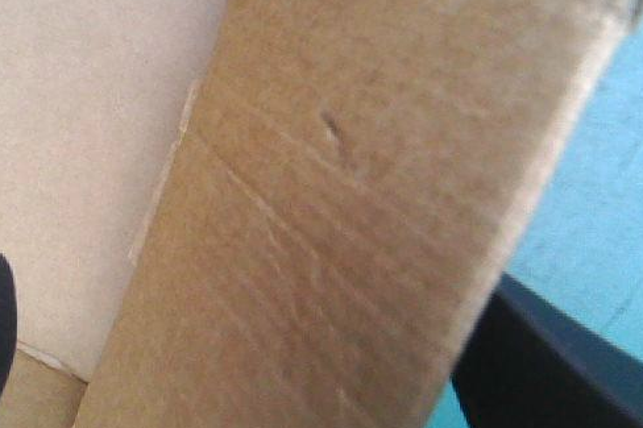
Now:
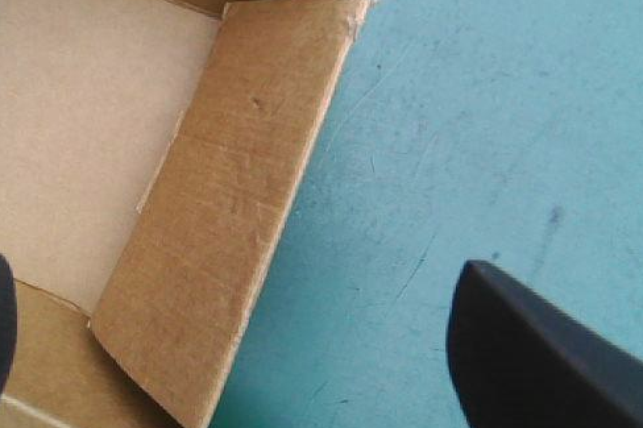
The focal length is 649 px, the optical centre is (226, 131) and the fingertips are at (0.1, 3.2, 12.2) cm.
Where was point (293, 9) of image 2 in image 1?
out of view
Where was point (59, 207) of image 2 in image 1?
[15, 218]
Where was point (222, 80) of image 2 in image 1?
[259, 44]
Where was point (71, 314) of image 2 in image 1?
[54, 376]
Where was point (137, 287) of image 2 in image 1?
[131, 421]
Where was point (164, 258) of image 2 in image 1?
[168, 393]
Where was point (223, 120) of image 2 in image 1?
[264, 140]
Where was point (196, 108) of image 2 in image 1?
[215, 88]
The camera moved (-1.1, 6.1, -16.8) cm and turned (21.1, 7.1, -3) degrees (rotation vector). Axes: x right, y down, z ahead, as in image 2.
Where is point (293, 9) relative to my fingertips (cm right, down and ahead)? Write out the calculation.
Same point in image 1: out of view, so can't triangulate
Depth by eye ~ 27.8 cm
Right of the camera = (x - centre x) * depth / focal length = (293 - 226) * 27.8 / 649 = 2.9 cm
Down from the camera = (y - centre y) * depth / focal length = (9 - 131) * 27.8 / 649 = -5.2 cm
From the fingertips = (right, down, depth) - fingertips = (2.9, -5.2, 27.8) - (0.1, 3.2, 12.2) = (2.8, -8.4, 15.6) cm
Between the fingers? no
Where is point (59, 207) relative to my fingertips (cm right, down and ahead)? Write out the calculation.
Same point in image 1: (15, 218)
Lens distortion: small
Corrected for the turn = (15, 218) rotated by (-21.1, -7.1, 3) degrees = (-126, 484)
Disparity in y = 484 - 207 = 277 px
Pixels from centre = 484 - 131 = 353 px
Depth = (focal length * move down - pixels from centre * move ahead) / disparity = (649 * 6.1 - 353 * (-16.8)) / 277 = (3958.9 - (-5930.4)) / 277 = 9889.3 / 277 = 35.7 cm
Right of the camera = (x - centre x) * depth / focal length = (59 - 226) * 35.7 / 649 = -9.2 cm
Down from the camera = (y - centre y) * depth / focal length = (207 - 131) * 35.7 / 649 = 4.2 cm
From the fingertips = (right, down, depth) - fingertips = (-9.2, 4.2, 35.7) - (0.1, 3.2, 12.2) = (-9.3, 1.0, 23.5) cm
Between the fingers? no
